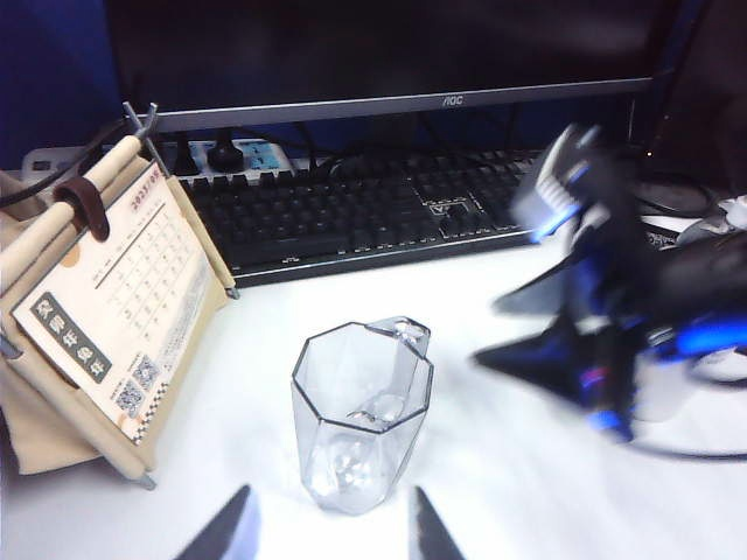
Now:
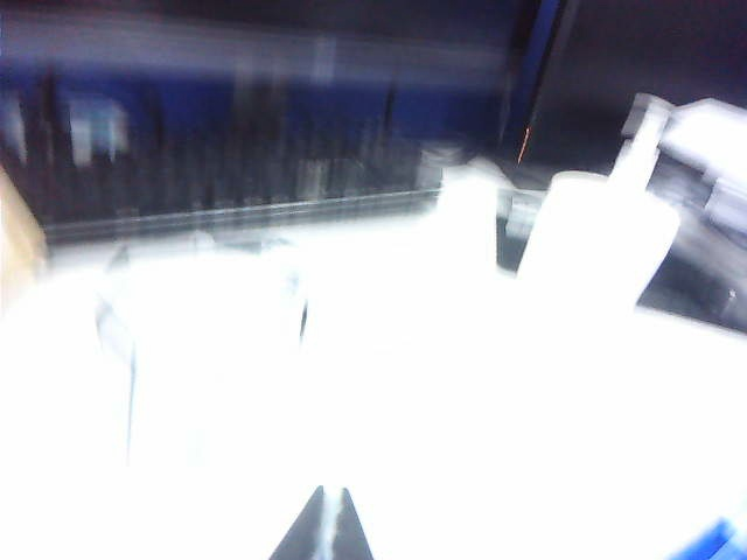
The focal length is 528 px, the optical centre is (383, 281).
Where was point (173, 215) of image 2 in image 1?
[324, 262]
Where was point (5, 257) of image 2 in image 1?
[211, 305]
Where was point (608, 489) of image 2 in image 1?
[673, 536]
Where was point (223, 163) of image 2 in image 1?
[362, 211]
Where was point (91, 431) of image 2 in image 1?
[277, 448]
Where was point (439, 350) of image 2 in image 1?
[537, 394]
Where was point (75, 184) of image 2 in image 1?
[254, 239]
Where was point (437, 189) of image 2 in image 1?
hidden
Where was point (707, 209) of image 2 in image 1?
out of view
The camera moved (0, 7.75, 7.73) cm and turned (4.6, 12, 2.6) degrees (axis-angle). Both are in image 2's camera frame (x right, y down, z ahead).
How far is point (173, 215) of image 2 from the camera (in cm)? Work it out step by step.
In image 1: (324, 262)
Lens distortion: small
Without the rotation = (324, 262) rotated by (-4.6, -12, -2.6) degrees = (208, 310)
Parallax in y = 310 - 215 = 95 px
Pixels from centre = 310 - 281 = 29 px
Depth = (focal length * move down - pixels from centre * move ahead) / parallax = (528 * 7.75 - 29 * 7.73) / 95 = (4092 - 224.17) / 95 = 3867.83 / 95 = 40.7 cm
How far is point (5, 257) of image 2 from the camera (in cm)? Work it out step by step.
In image 1: (211, 305)
Lens distortion: small
Without the rotation = (211, 305) rotated by (-4.6, -12, -2.6) degrees = (78, 364)
Parallax in y = 364 - 257 = 107 px
Pixels from centre = 364 - 281 = 83 px
Depth = (focal length * move down - pixels from centre * move ahead) / parallax = (528 * 7.75 - 83 * 7.73) / 107 = (4092 - 641.59) / 107 = 3450.41 / 107 = 32.2 cm
